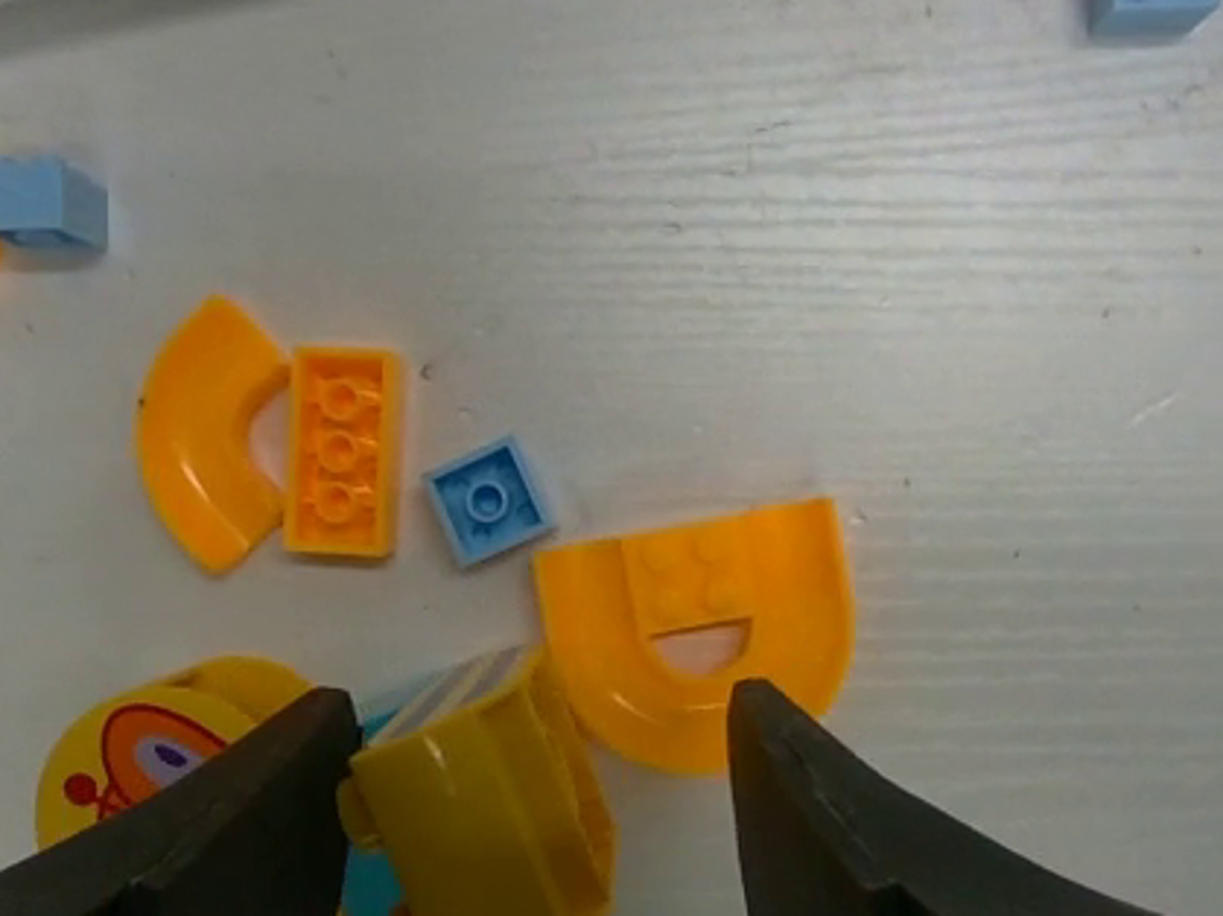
Prompt: From the camera's view, does the light blue brick at (33,202) sit to the right or to the left of the orange arch at (693,625)?
[A] right
[B] left
Response: B

Prompt: Pretend the robot grabs the orange plate at (342,450) and brings it to the light blue brick at (33,202). Does the gripper carry it left or right in the frame?
[A] left
[B] right
Response: A

Prompt: Is a gripper opening of 4 cm wide enough to fit around the orange plate at (342,450)?
[A] No
[B] Yes
Response: B

Prompt: Should the light blue brick at (33,202) go down or up in the frame in order to reach the orange plate at (342,450)?
[A] down
[B] up
Response: A

Prompt: To land on the orange plate at (342,450), should the orange arch at (693,625) move up or down on screen?
[A] down
[B] up
Response: B

